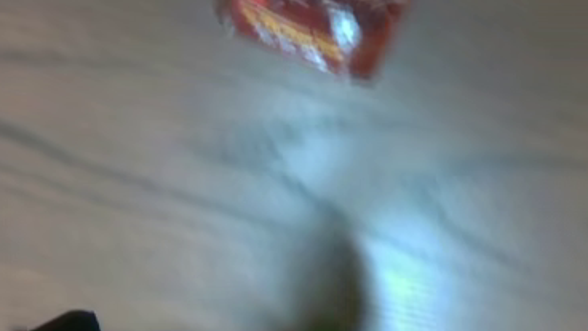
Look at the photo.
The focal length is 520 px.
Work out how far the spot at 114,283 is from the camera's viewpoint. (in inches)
It's roughly 13.2 in from the lens.
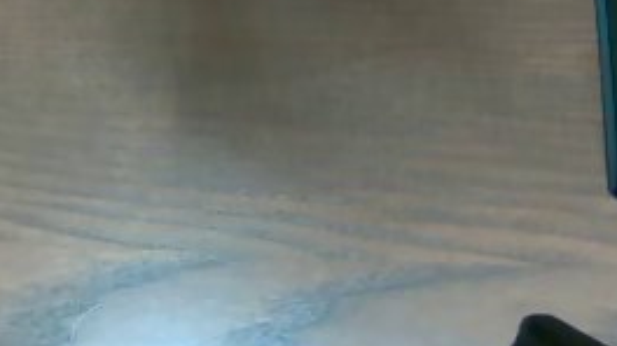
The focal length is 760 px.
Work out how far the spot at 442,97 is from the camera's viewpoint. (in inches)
It's roughly 12.3 in from the lens.
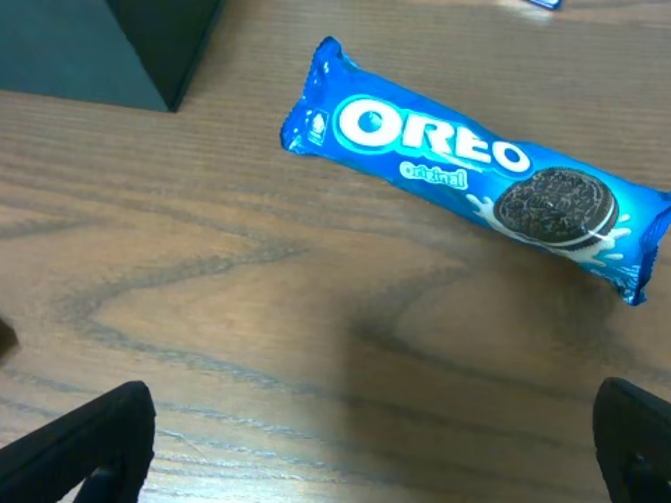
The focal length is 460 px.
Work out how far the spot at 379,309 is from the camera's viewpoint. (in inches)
It's roughly 8.2 in from the lens.
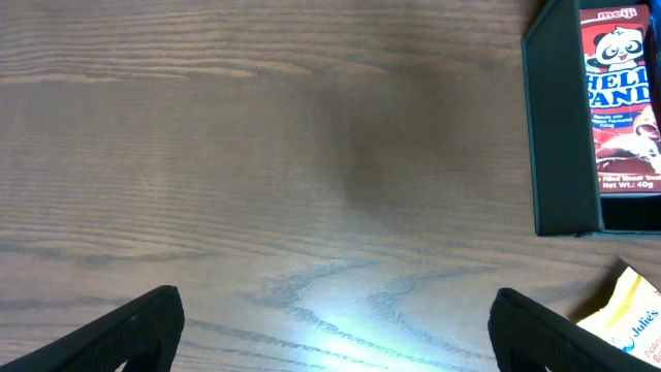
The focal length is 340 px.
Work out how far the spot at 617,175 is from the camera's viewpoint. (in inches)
It's roughly 9.3 in from the lens.
